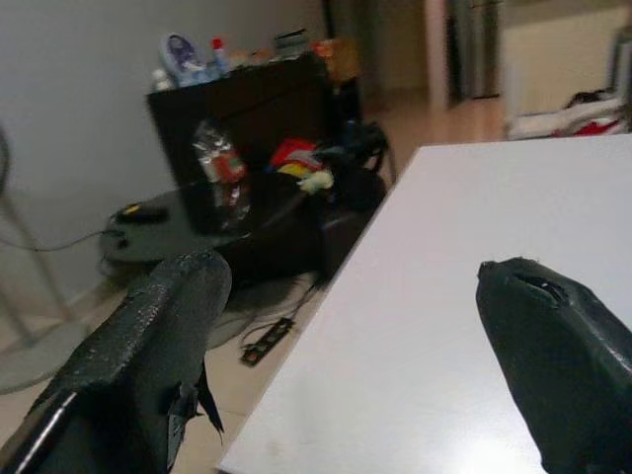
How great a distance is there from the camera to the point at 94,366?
59mm

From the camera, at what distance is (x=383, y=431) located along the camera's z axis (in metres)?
0.247

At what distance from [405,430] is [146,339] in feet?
0.729

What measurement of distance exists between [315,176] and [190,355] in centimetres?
120.7

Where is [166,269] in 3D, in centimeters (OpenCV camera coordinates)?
(-3.1, 0.6, 8.1)

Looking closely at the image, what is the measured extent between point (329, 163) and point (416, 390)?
41.86 inches

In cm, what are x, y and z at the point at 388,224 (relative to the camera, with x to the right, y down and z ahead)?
(8.4, -1.8, 48.9)

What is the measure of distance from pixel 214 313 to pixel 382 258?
0.344 meters

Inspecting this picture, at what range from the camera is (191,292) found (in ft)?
0.257

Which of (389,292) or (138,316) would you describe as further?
(389,292)

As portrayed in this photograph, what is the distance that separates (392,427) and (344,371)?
0.189 feet

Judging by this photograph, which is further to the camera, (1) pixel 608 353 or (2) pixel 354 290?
(2) pixel 354 290

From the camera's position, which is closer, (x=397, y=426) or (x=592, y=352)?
(x=592, y=352)

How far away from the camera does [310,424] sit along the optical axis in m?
0.261

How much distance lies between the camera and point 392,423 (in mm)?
250

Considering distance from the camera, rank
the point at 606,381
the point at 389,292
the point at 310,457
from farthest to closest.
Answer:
1. the point at 389,292
2. the point at 310,457
3. the point at 606,381

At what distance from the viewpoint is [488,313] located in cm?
9.5

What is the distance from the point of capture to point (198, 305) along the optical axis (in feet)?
0.268

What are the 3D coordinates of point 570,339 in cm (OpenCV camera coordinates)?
(4.3, 1.7, 6.8)

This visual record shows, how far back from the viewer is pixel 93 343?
0.064 m

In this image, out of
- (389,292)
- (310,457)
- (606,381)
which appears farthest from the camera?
(389,292)

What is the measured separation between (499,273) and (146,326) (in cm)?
7.3

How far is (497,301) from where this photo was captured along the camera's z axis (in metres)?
0.090
